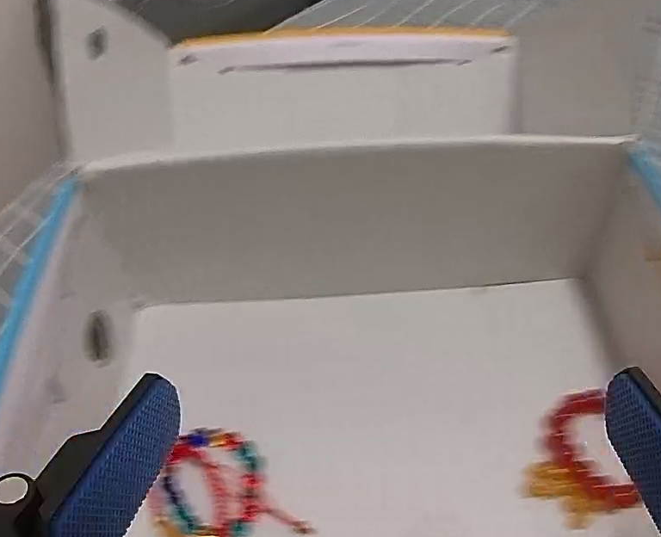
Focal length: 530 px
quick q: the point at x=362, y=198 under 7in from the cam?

no

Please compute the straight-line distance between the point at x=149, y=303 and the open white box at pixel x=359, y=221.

6.5in

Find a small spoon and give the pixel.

not in the image

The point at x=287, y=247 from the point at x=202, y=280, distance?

2.6in

